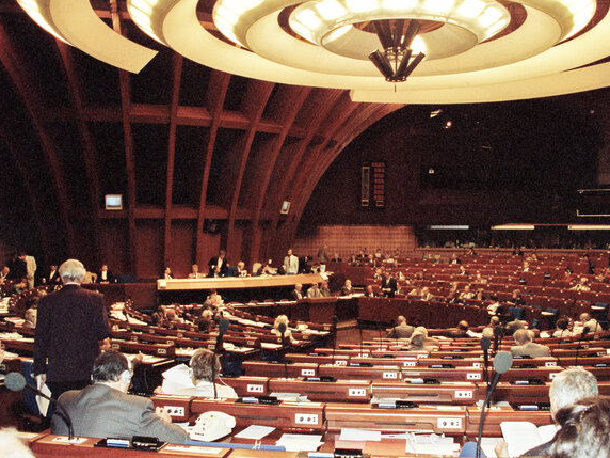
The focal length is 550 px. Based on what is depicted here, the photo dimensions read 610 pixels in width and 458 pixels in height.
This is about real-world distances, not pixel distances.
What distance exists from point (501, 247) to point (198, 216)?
57.3ft

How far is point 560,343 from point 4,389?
25.3ft

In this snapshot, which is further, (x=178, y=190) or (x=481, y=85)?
(x=178, y=190)

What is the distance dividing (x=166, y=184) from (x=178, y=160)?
8.55ft

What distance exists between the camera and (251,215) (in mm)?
20766

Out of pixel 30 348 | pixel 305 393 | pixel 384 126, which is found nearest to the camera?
pixel 305 393

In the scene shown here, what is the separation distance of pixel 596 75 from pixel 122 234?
15621 millimetres

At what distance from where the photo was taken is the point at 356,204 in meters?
27.6

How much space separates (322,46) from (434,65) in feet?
8.07

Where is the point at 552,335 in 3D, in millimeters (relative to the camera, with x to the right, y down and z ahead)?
(4682, 2011, 10061)

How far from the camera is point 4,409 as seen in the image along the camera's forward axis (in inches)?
247

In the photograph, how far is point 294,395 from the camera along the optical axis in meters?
4.88

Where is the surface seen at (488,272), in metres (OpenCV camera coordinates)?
(7.13, 1.69, 20.86)

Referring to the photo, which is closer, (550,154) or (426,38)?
(426,38)

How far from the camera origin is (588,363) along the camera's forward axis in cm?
624

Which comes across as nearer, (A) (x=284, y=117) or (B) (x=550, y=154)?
(A) (x=284, y=117)

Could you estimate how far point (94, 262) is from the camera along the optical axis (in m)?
19.3

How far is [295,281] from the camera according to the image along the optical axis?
1803 centimetres

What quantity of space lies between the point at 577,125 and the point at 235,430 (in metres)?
30.3

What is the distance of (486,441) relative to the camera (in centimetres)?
356

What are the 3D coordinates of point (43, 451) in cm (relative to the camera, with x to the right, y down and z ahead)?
(-138, 117, 295)

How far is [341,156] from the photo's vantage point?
89.8ft

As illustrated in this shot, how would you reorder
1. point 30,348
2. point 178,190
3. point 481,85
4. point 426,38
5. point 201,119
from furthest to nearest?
point 178,190 → point 201,119 → point 481,85 → point 426,38 → point 30,348
